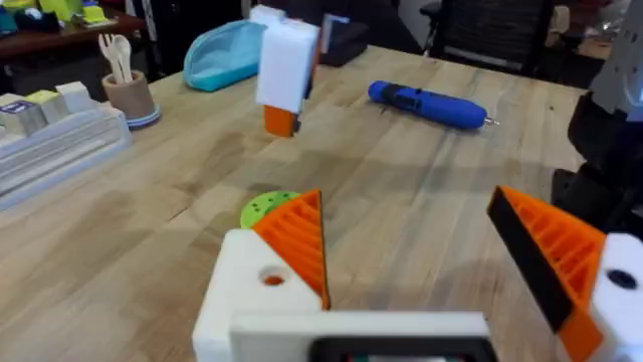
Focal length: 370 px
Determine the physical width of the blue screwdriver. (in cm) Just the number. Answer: 4.6
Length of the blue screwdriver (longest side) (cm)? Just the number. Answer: 23.1
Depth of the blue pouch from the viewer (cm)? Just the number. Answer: 68.6
